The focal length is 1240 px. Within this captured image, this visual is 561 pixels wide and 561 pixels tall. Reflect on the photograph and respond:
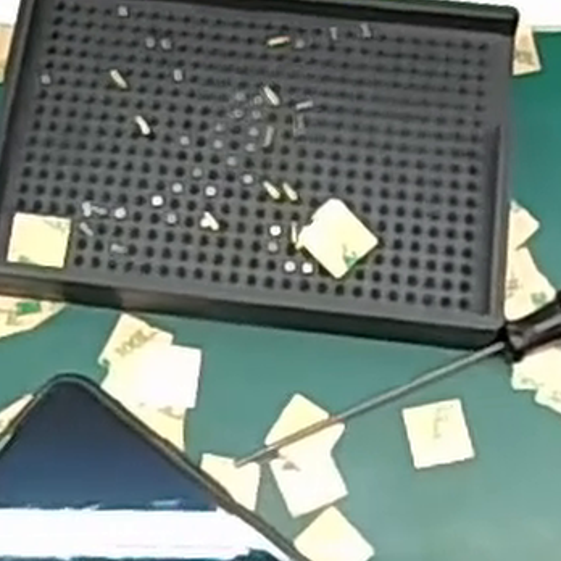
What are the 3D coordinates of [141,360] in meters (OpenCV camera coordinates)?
(-0.037, 0.021, 0.331)

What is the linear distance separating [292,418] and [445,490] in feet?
0.140

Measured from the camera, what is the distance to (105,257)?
0.327m

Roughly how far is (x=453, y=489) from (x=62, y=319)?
112 millimetres

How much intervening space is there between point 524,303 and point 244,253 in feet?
0.248

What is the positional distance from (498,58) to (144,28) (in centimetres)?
9.9

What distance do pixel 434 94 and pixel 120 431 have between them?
0.123m

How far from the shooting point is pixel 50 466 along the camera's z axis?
316mm

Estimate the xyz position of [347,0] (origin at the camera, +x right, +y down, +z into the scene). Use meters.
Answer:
(0.019, -0.078, 0.342)

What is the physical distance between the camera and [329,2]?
0.342 m

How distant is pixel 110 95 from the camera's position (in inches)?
13.29

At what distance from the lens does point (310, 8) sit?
0.342 metres

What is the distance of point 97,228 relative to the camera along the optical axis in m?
0.328

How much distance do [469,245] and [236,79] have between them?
0.078m

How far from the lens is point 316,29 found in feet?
1.120

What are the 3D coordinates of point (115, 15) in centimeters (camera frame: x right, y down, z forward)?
(-4.6, -7.4, 34.3)

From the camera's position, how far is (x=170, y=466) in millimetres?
321

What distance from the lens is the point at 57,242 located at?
0.328m
